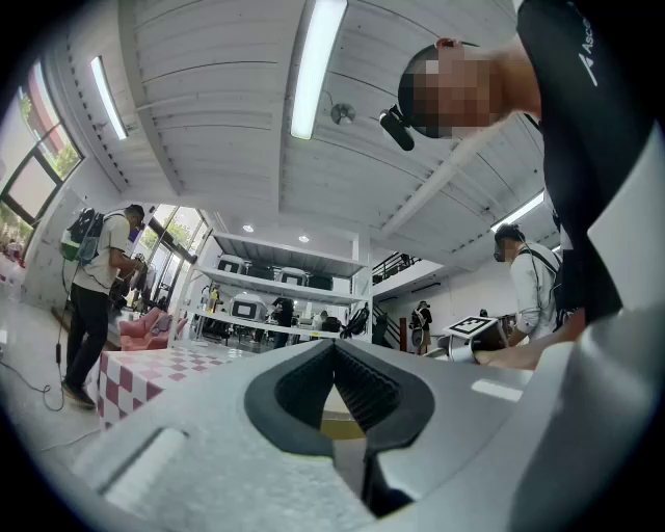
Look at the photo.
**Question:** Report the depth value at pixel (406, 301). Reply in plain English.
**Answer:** 6.53 metres, roughly.

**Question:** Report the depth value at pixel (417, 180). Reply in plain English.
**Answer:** 1.96 metres, roughly.

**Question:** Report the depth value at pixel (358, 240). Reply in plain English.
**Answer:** 2.82 metres, roughly.

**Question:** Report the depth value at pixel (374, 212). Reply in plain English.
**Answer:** 2.71 metres, roughly.

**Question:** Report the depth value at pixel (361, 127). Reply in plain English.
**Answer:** 1.41 metres, roughly.

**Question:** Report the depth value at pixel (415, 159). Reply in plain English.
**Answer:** 1.67 metres, roughly.

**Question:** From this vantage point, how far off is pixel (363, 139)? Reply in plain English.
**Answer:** 1.55 metres.

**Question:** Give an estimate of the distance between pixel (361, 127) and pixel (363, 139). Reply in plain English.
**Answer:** ~0.16 metres

